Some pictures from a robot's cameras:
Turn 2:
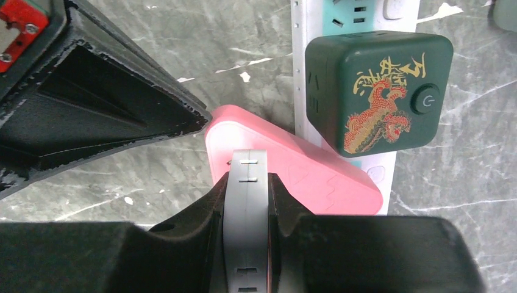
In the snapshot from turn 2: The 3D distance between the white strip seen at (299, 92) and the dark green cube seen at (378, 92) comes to 6.8 centimetres.
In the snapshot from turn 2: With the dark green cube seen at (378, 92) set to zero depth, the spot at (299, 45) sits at 4.3 centimetres.
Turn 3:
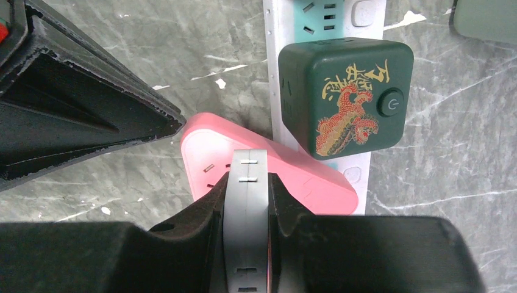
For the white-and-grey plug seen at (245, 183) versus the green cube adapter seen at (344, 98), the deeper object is the green cube adapter.
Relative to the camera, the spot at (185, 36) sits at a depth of 18.0 centimetres.
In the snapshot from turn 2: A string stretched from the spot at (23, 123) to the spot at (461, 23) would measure 28.3 centimetres.
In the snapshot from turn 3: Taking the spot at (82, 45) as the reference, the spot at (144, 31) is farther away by 6.6 centimetres.
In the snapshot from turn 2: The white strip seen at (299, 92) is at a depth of 19.2 centimetres.
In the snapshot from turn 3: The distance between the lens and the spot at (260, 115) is 21.7 centimetres.
